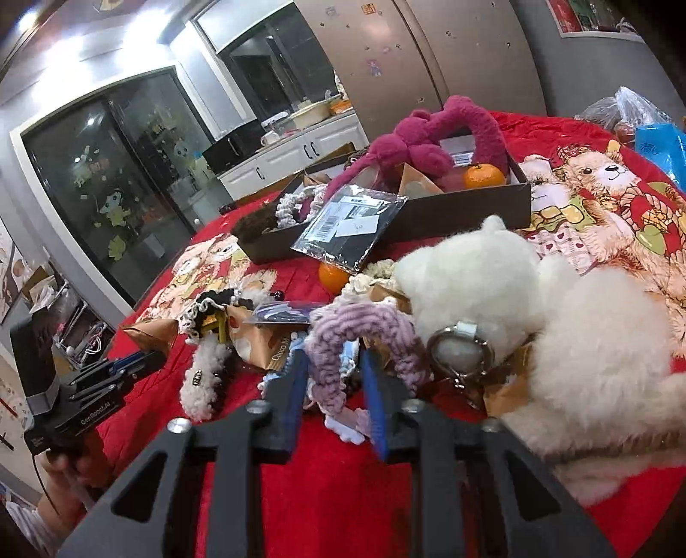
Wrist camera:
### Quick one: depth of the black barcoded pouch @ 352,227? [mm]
201 millimetres

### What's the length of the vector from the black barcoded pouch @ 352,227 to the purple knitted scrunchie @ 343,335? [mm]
114 millimetres

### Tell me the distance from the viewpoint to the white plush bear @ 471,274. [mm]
77 millimetres

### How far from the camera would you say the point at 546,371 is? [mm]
59 millimetres

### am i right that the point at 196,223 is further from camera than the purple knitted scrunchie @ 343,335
yes

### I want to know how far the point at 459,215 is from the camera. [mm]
189 millimetres

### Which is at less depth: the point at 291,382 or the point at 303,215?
the point at 291,382

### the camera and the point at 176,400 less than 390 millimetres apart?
yes

